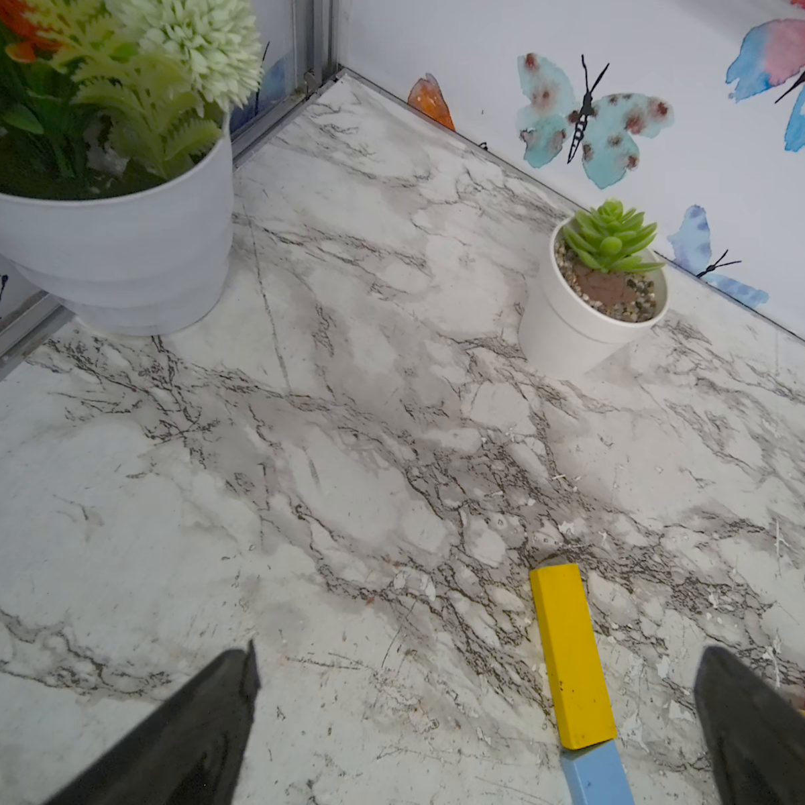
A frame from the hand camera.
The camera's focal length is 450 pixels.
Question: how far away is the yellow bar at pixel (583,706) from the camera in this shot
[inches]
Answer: 10.1 in

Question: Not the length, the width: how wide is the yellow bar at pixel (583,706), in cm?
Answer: 3.2 cm

